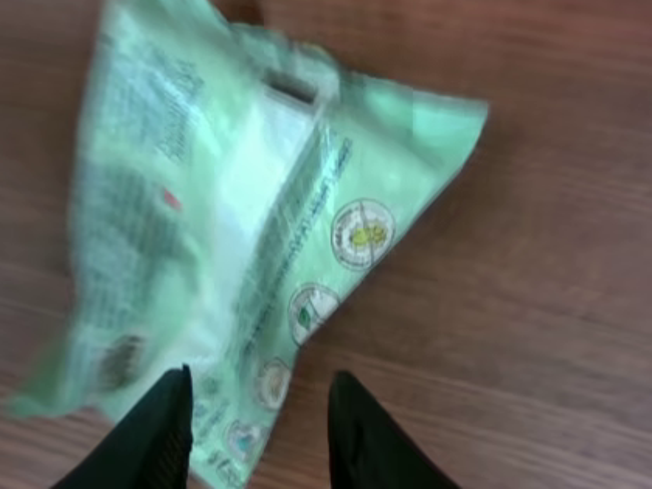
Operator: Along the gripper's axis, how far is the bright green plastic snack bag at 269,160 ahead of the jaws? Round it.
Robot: Still 1 inch.
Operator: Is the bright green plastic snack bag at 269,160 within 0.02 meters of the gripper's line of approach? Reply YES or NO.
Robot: NO.
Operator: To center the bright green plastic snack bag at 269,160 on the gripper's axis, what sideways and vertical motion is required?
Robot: Shift 0.002 meters right and 0.037 meters up.
